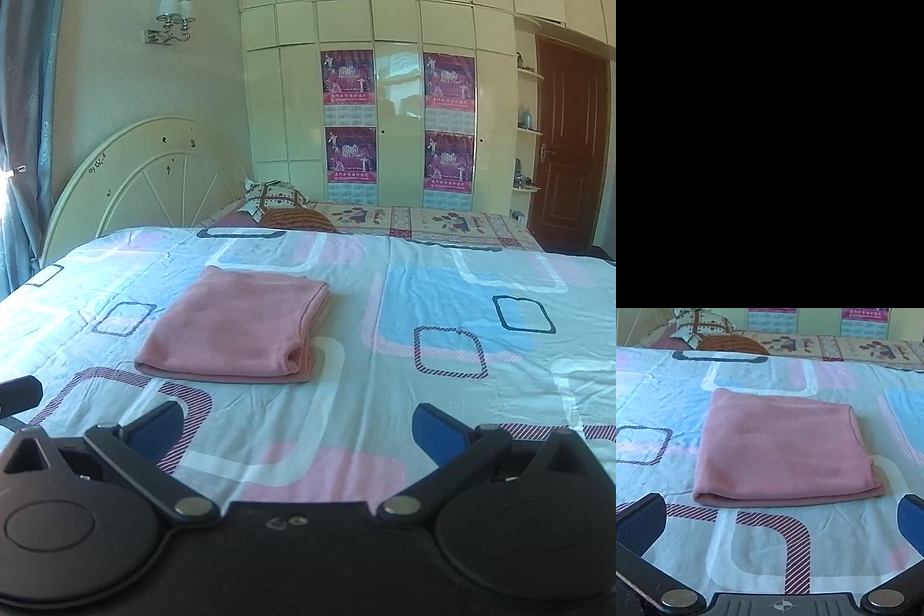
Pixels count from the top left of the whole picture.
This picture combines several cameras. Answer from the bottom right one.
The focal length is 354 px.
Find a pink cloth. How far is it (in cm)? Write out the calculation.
Pixel: (784, 451)
Endpoints: (699, 445), (873, 465)
Span in pixels = √((873 - 699)² + (465 - 445)²) = 175 px
True span ≈ 24.3 cm
Distance = focal length · true span / span in pixels = 354 · 24.3 / 175 = 49.2 cm
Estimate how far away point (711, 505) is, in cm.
42.7
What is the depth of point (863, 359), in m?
1.94
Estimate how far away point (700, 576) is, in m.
0.33
